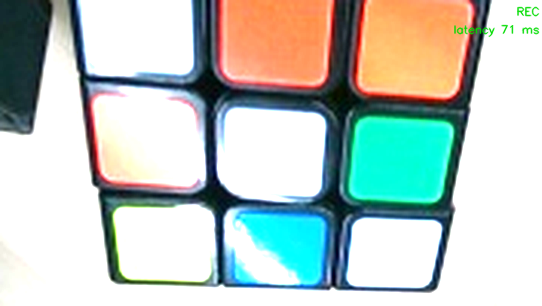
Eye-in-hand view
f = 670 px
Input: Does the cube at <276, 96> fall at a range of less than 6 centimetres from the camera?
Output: No.
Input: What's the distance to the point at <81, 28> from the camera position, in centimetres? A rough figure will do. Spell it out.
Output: Eight centimetres.
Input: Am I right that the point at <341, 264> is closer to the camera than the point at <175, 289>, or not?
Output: Yes.
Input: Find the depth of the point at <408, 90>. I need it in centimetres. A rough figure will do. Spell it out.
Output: Eight centimetres.
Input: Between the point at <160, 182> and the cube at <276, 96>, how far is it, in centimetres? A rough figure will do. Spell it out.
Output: Two centimetres.
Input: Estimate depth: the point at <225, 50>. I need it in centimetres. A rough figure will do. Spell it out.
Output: Eight centimetres.
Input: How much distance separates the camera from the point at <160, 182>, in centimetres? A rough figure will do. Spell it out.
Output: Nine centimetres.
